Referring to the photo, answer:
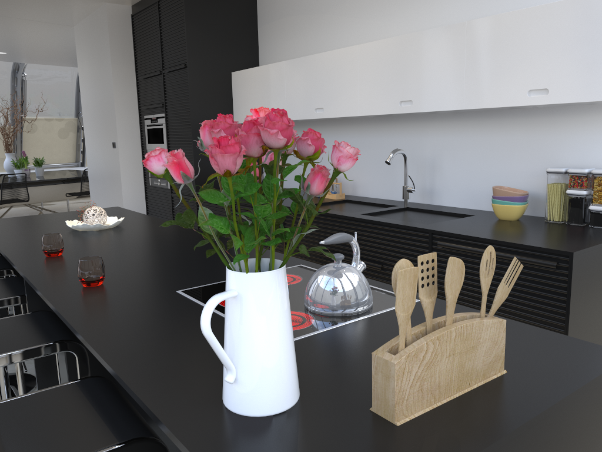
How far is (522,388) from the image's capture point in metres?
1.11

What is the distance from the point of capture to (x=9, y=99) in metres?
11.3

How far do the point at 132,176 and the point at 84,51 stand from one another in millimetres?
1905

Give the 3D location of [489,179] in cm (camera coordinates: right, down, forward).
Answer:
(126, -31, 350)

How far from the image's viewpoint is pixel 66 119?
12378 mm

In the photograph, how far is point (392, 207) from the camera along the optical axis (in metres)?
3.79

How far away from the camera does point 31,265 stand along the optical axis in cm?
231

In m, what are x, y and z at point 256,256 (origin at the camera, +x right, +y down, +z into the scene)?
(-0.08, 0.06, 0.98)

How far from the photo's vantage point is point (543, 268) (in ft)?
7.94

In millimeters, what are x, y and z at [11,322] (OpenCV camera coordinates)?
(-1071, 355, 1928)

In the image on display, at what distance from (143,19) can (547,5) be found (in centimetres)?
446

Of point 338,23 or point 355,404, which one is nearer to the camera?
point 355,404

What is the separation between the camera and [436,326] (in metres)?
1.09

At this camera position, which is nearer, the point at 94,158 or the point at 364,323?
the point at 364,323

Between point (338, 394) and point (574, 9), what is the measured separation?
2.45m

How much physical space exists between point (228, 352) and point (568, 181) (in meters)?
2.55

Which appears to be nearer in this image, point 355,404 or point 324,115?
point 355,404

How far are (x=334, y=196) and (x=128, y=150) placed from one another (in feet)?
10.00

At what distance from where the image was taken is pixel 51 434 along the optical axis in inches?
46.7

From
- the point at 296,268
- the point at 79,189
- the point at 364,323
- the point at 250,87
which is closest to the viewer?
the point at 364,323

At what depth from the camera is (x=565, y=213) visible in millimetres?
3005

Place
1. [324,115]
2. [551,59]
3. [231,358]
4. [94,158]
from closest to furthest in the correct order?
[231,358], [551,59], [324,115], [94,158]

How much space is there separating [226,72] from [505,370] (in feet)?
15.3
